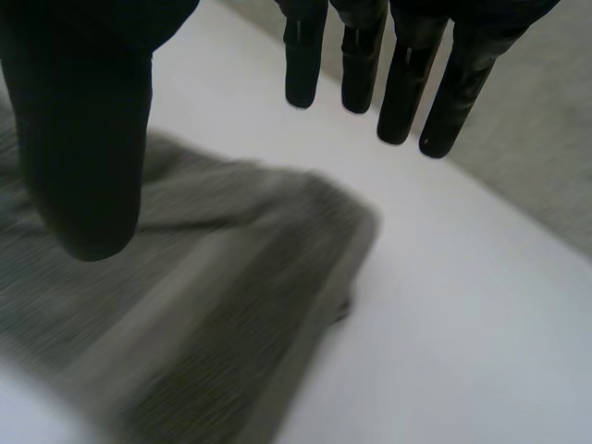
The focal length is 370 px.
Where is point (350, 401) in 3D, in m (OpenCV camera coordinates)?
(0.039, 0.126, 0.249)

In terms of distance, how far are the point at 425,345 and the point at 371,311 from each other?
51mm

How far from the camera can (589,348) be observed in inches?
14.75

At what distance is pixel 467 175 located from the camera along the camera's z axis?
619 millimetres

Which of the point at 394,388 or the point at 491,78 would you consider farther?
the point at 491,78

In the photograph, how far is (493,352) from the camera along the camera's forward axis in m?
0.31

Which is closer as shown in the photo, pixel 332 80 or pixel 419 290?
pixel 419 290

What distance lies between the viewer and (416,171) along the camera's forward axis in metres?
0.55

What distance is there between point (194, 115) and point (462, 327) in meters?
0.36

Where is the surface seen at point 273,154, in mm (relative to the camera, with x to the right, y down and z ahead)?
(-23, -76, 428)

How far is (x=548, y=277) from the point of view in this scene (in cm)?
46.3

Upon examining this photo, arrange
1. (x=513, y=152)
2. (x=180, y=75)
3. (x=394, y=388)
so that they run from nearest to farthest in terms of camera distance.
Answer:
1. (x=394, y=388)
2. (x=180, y=75)
3. (x=513, y=152)

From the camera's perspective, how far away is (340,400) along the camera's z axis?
24.8 centimetres

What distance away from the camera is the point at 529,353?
32.6 centimetres

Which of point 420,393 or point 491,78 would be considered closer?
point 420,393

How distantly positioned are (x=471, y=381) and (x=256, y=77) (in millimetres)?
480

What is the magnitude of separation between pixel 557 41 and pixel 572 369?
44.8cm

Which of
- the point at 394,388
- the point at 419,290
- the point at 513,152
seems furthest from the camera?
the point at 513,152

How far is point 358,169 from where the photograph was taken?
48.0cm

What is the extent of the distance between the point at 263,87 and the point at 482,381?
0.46m

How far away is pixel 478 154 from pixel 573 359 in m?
0.37

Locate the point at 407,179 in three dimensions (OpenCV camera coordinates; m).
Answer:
(0.161, -0.055, 0.512)

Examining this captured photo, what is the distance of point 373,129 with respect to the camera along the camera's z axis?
0.58 m
